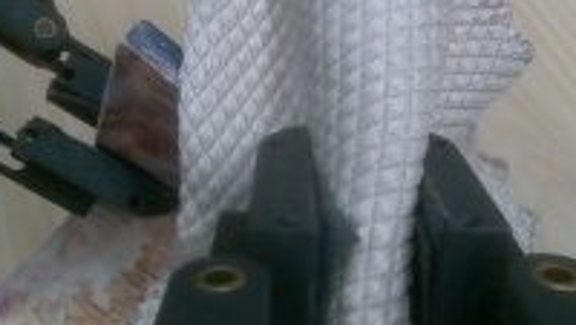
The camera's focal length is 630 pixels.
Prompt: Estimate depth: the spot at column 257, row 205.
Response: 77 mm.

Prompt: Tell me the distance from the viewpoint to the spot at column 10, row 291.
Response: 197 mm.

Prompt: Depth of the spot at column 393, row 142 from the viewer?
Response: 85 mm.

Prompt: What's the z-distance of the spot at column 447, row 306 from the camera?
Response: 75 mm.

